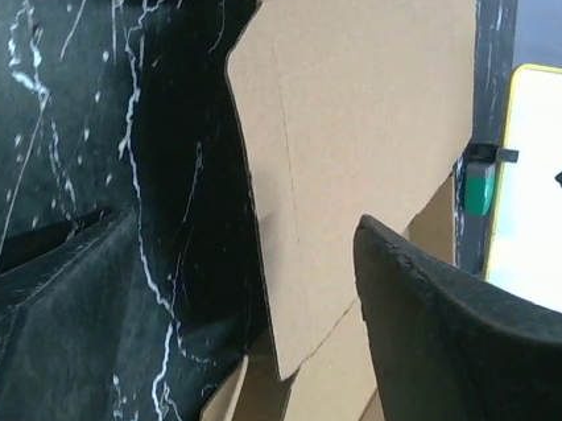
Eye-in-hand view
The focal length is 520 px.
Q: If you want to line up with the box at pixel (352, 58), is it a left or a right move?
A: right
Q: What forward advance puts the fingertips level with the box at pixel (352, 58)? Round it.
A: around 7 centimeters
